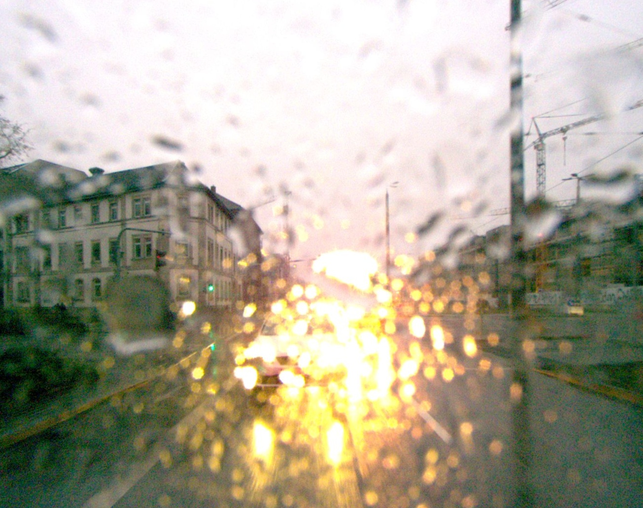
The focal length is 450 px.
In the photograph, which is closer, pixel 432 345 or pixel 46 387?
pixel 46 387

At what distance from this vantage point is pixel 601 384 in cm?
797

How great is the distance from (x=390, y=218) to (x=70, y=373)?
36.8m

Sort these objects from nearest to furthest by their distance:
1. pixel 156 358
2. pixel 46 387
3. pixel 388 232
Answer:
pixel 46 387 → pixel 156 358 → pixel 388 232

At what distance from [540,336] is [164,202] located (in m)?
34.2

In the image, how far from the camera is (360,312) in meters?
21.6

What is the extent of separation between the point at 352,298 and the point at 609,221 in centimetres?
6440

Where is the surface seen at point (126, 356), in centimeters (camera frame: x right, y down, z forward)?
(-609, 324, 1361)

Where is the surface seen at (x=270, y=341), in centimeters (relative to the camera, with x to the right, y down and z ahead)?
(-84, 145, 725)

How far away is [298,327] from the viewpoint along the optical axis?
23.7ft

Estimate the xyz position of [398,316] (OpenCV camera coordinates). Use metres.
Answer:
(6.59, 5.40, 38.33)

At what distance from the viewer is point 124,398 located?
25.8 ft

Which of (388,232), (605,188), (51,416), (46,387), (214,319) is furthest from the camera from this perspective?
(605,188)

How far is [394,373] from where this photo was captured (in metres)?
9.99

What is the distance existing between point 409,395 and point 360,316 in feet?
45.8

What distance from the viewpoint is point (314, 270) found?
754 cm

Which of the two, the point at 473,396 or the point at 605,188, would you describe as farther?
the point at 605,188

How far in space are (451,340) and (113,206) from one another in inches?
1503

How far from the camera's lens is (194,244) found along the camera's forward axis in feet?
138

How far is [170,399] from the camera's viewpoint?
25.7 feet

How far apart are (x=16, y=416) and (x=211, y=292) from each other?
111 feet

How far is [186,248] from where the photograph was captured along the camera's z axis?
48.8 metres

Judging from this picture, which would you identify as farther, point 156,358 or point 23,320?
point 23,320
